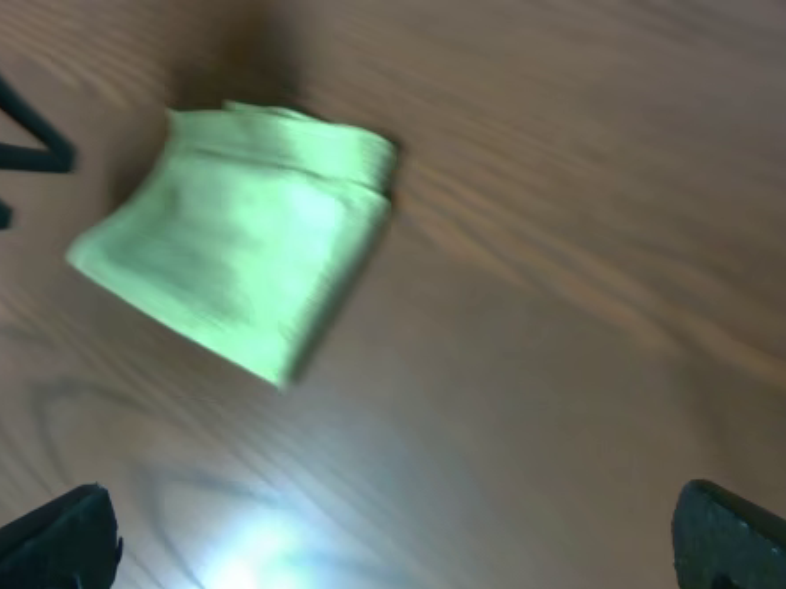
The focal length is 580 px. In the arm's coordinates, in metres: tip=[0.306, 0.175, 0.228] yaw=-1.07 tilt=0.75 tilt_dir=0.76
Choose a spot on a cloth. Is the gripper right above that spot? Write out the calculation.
Cloth: at (227, 250)
Spot straight below the gripper: (486, 501)
Error right in the image ≈ -0.159 m
Error up in the image ≈ 0.154 m
Image right, in the arm's axes = (cos(yaw), sin(yaw)) = (cos(-1.07), sin(-1.07)) = (0.480, -0.877)
Image up, in the arm's axes = (-sin(yaw), cos(yaw)) = (0.877, 0.480)
Move = error right * image right + error up * image up = -0.159 * (0.480, -0.877) + 0.154 * (0.877, 0.480) = (0.059, 0.213) m
New position = tip + move = (0.306, 0.175) + (0.059, 0.213) = (0.365, 0.388) m
Length of the move = sqrt(0.059^2 + 0.213^2) = 0.221 m
Lined up (within 0.02 m)? 0.221 >= 0.02, so no
